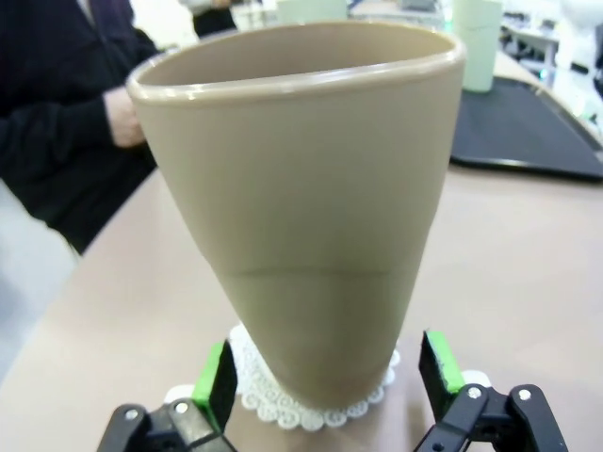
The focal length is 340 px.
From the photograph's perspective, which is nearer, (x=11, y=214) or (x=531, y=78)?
(x=531, y=78)

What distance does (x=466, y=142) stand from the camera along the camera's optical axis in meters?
0.345

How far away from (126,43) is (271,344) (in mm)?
597

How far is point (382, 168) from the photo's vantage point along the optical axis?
0.207ft

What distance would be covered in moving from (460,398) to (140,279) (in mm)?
234

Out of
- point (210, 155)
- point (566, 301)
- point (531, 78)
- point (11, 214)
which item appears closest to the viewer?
point (210, 155)

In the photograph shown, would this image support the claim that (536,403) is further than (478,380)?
No

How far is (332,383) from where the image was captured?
0.131 meters

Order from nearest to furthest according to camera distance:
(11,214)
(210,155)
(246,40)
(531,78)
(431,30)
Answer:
1. (210,155)
2. (431,30)
3. (246,40)
4. (531,78)
5. (11,214)

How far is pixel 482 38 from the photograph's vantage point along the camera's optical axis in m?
0.410

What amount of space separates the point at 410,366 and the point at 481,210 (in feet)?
0.519

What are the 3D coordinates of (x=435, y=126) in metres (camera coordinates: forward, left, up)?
(0.064, -0.027, 0.021)

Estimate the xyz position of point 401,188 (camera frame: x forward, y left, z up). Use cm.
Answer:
(6.9, -2.1, 0.9)

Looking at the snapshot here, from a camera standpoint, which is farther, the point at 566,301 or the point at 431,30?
the point at 566,301

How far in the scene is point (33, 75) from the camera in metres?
0.340

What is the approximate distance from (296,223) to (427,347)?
87 millimetres

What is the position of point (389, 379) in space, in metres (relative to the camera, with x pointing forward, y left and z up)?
(0.167, -0.047, -0.078)

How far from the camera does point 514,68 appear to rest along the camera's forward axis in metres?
0.606

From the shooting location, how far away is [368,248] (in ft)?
0.255

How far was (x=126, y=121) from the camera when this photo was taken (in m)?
0.415

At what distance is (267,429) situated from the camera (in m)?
0.154

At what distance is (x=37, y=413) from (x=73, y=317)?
0.084m

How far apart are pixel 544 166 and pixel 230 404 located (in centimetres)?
34.4
